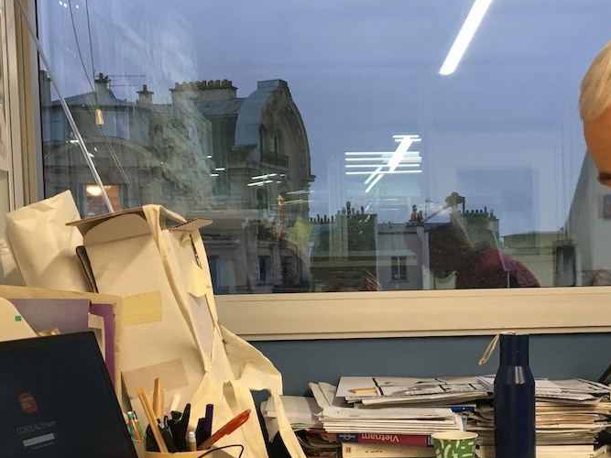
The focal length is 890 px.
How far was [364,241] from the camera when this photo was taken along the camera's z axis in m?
2.28

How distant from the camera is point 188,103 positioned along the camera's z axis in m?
2.35

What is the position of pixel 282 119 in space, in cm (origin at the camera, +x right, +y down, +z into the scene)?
(-5, -27, 233)

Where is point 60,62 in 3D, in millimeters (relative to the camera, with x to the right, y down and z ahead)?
(-612, -414, 2399)

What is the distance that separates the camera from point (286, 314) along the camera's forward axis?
2.21 m

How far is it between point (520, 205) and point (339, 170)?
47cm

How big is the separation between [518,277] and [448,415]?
2.23ft

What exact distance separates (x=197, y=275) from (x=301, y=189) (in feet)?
2.04

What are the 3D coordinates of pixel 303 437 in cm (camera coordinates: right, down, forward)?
(0, 41, 176)

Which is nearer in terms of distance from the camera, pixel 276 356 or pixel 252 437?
pixel 252 437

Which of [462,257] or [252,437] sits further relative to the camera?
[462,257]

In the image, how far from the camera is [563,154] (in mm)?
2283

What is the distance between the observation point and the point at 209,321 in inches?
68.8

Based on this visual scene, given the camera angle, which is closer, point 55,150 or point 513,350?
point 513,350

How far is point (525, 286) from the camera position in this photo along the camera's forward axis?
87.7 inches

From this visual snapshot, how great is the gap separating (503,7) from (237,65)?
0.69 metres

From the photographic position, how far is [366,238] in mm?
2278

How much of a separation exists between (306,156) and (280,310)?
403 millimetres

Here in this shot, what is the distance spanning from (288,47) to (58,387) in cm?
128

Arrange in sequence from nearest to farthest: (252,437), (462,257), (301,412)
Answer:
(252,437), (301,412), (462,257)

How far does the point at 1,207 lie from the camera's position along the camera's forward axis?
1.99 metres

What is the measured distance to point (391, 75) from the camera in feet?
7.63

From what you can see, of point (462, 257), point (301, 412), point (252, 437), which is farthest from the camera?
point (462, 257)
